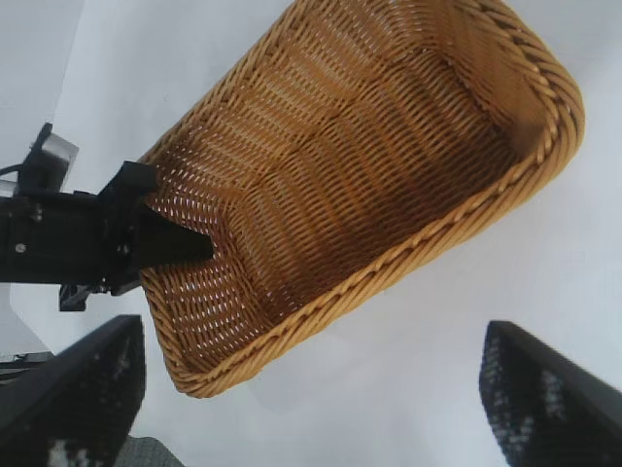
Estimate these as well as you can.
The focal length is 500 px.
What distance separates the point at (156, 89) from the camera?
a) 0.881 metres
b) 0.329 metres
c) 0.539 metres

c

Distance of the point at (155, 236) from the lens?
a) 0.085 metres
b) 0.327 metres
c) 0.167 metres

b

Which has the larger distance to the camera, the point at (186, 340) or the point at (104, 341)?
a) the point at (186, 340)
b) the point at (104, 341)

a

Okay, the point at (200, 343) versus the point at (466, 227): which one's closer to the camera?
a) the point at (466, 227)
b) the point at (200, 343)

a

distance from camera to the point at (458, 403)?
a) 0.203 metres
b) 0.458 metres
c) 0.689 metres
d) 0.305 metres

d

